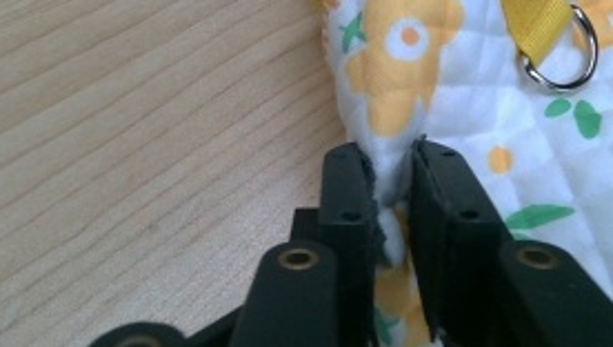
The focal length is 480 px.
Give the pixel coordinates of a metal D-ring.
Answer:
(558, 58)

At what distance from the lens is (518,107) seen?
9.6 centimetres

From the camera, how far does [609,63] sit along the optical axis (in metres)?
0.111

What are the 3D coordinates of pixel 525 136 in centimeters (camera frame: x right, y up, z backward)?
(4.4, 0.7, -9.4)

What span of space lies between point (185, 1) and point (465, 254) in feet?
0.400

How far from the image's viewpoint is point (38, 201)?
121 mm

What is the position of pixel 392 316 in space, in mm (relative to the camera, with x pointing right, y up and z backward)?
(15, -24, -82)

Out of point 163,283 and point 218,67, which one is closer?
point 163,283

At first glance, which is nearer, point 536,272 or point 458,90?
point 536,272

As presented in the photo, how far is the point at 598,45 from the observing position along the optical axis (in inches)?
4.54

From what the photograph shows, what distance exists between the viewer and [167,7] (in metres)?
0.150

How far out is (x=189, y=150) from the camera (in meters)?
0.131

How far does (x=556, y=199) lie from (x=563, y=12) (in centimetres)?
4.4

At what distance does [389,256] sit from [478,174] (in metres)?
0.024

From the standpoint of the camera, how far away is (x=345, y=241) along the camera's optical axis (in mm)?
70

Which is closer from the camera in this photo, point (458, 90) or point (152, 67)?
point (458, 90)

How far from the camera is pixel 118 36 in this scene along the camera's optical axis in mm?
143

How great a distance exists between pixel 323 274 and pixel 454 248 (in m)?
0.020
